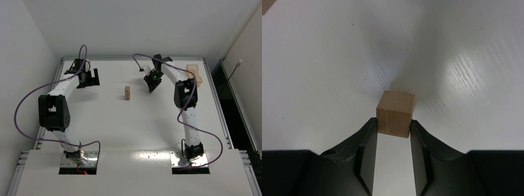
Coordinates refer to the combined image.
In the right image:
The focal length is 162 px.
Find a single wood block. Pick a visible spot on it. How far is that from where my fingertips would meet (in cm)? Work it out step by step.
Where the fingertips would meet: pixel (393, 123), depth ≈ 14.9 cm
Single wood block: pixel (395, 113), depth ≈ 13.1 cm
Forward = object depth - fingertip depth = 13.1 - 14.9 = -1.8 cm
Right of the fingertips ≈ 0.2 cm
Down from the fingertips ≈ -1.1 cm
Distance = sqrt(forward^2 + right^2 + down^2) = sqrt((-1.8)^2 + 0.2^2 + (-1.1)^2) = 2.1 cm
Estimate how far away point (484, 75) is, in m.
0.136
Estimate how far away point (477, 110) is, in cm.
15.4
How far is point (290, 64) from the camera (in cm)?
17.3
